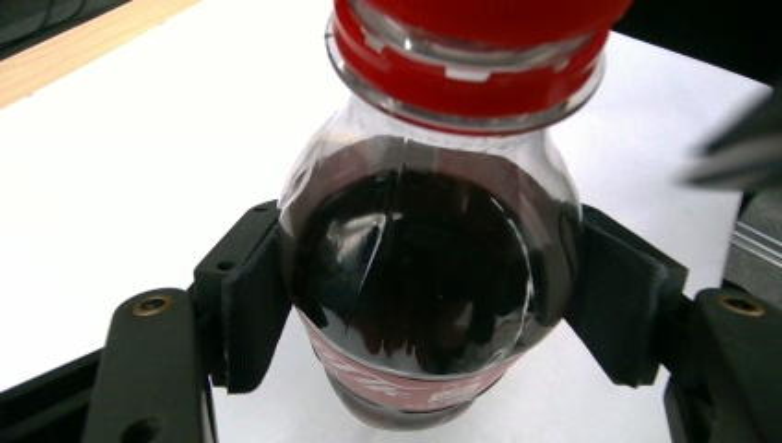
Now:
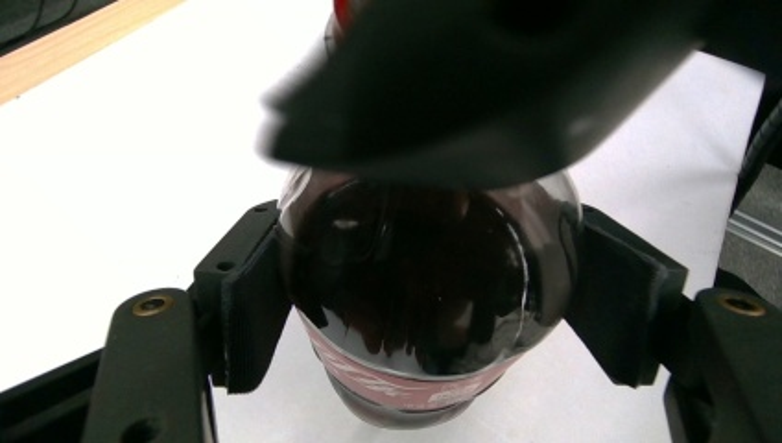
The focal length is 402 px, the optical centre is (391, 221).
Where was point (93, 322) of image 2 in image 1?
[94, 322]
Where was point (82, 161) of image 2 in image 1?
[90, 159]
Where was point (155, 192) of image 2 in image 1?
[163, 191]
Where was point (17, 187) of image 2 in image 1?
[26, 183]
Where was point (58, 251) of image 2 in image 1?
[65, 248]
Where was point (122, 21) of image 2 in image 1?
[133, 21]
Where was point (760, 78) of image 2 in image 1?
[765, 90]
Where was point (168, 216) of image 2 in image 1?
[175, 215]
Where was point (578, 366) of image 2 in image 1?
[581, 373]
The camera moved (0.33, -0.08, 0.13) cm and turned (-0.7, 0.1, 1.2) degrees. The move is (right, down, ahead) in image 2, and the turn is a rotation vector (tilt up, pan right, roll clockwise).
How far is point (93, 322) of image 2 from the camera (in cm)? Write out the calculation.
Match in image 1: (94, 322)
Lens distortion: small
With the camera's turn undone = (94, 322) rotated by (0.7, -0.1, -1.2) degrees = (96, 323)
Shift in x = 96 − 93 = 3 px, too small to triangulate
Depth by eye ≈ 22.2 cm
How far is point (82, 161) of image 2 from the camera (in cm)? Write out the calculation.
Match in image 1: (90, 159)
Lens distortion: small
With the camera's turn undone = (90, 159) rotated by (0.7, -0.1, -1.2) degrees = (87, 160)
Shift in x = 87 − 82 = 5 px, too small to triangulate
Depth by eye ≈ 28.2 cm
